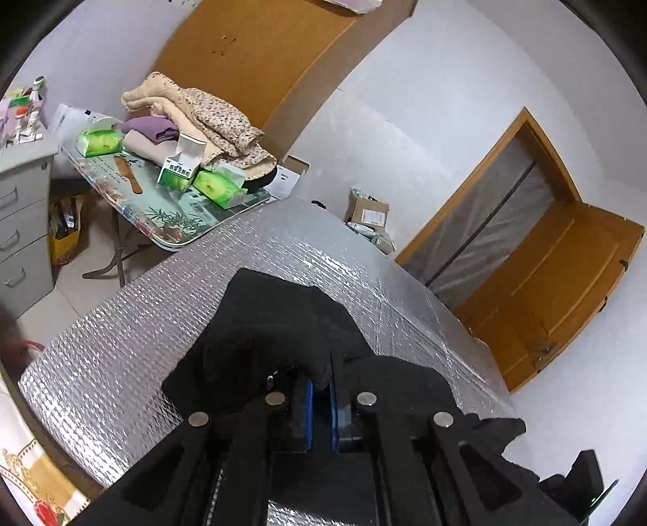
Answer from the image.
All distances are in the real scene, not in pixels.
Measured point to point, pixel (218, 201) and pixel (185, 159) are 15cm apart.
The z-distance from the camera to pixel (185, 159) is 53cm.
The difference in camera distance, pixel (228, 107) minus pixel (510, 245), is -102cm.
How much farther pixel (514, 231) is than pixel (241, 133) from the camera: 97cm.
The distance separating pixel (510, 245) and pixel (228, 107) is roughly 215cm.
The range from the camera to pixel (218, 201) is 60cm.
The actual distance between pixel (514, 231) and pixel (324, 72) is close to 181cm.
